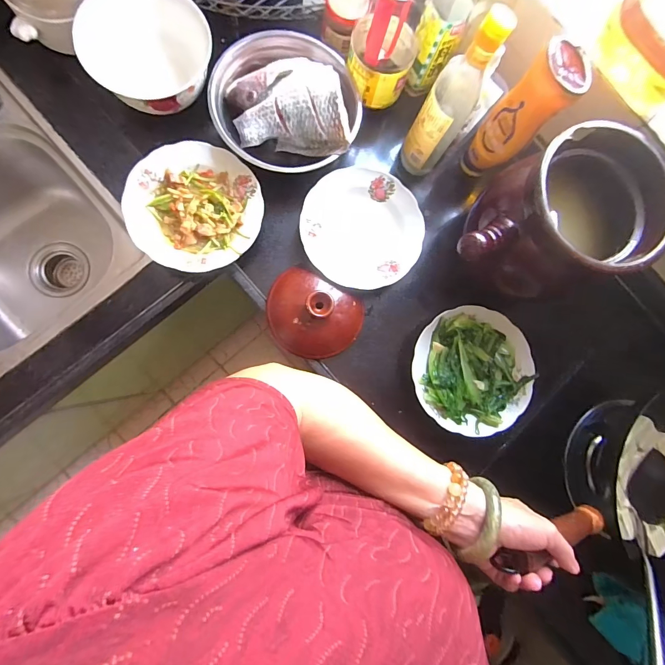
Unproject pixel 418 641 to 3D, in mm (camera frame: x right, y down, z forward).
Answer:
(37, 133, 156)

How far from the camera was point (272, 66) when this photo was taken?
570mm

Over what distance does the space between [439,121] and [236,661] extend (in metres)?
0.598

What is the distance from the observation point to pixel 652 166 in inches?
18.92

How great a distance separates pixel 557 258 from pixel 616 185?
0.592ft

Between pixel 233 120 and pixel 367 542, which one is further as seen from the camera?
pixel 233 120

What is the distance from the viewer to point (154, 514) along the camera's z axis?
0.123 meters

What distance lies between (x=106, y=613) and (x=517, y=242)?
53.0 cm

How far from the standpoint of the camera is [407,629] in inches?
6.03

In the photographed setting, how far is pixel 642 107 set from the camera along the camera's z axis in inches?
21.39

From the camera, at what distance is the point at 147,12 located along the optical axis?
21.77 inches

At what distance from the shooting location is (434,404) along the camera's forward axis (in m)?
0.569

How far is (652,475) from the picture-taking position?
57.4cm

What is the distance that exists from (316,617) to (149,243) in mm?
539

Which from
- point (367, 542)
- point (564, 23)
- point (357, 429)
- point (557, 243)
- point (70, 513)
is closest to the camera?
point (70, 513)

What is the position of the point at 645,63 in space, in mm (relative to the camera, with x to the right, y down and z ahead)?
(437, -375, 507)

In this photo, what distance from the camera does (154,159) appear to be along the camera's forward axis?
0.554 m

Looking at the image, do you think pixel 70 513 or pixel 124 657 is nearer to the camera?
pixel 124 657

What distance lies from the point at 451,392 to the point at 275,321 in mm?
295

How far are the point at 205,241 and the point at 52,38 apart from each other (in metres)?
0.391

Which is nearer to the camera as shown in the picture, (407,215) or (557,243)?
(557,243)

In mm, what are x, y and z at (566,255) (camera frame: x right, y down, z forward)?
(287, -95, 446)

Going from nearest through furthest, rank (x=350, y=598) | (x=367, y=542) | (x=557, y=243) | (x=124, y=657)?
(x=124, y=657)
(x=350, y=598)
(x=367, y=542)
(x=557, y=243)
